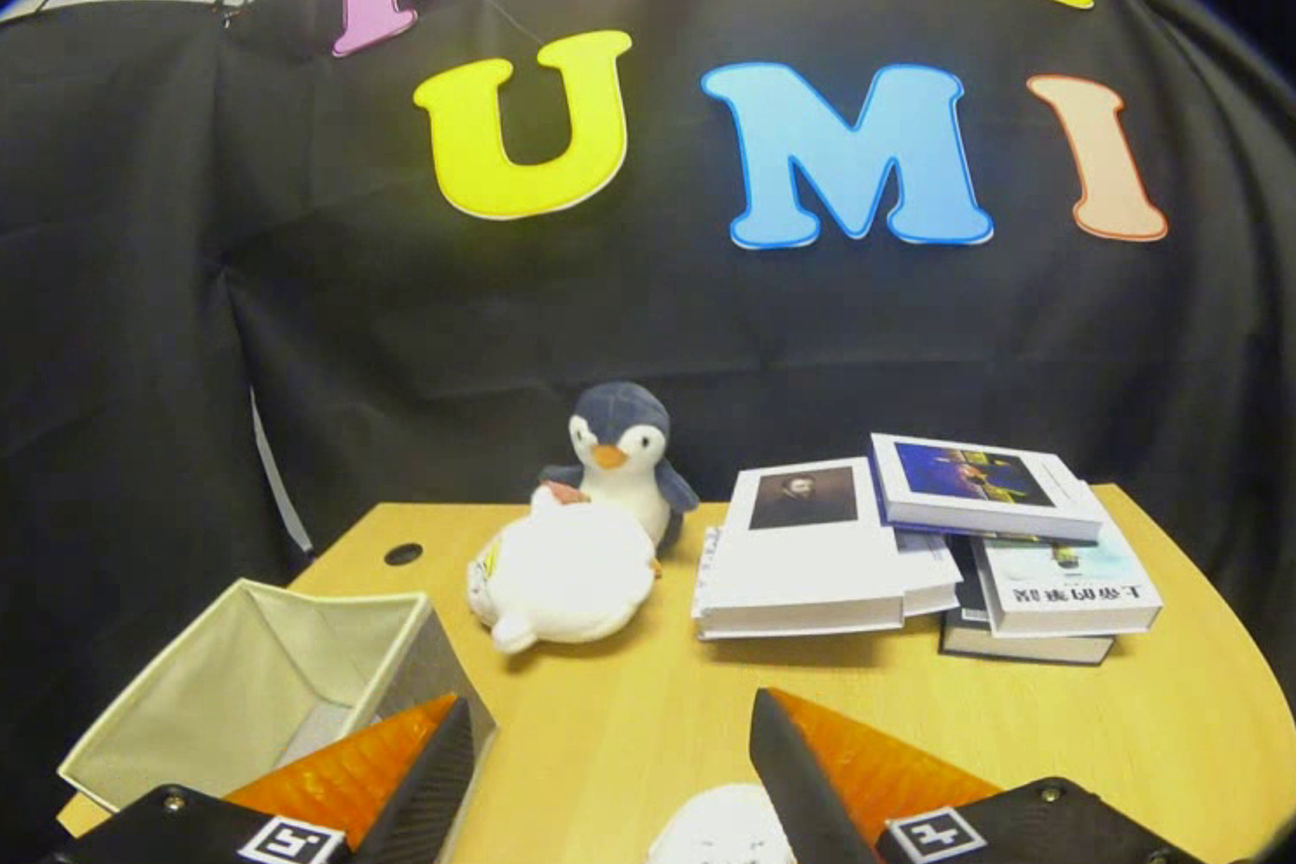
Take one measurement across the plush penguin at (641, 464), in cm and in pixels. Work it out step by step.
Real size ≈ 16.0 cm
Edges: (569, 420), (697, 498)
Apparent size = √((697 − 569)² + (498 − 420)²) = 150 px
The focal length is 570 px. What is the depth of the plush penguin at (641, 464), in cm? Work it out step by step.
Distance = focal length × real size / apparent size = 570 × 16.0 / 150 = 60.8 cm
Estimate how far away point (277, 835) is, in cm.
6.3
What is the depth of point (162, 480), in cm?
78.5
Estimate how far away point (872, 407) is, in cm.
71.6
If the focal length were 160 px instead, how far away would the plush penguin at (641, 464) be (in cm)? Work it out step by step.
Distance = focal length × real size / apparent size = 160 × 16.0 / 150 = 17.1 cm
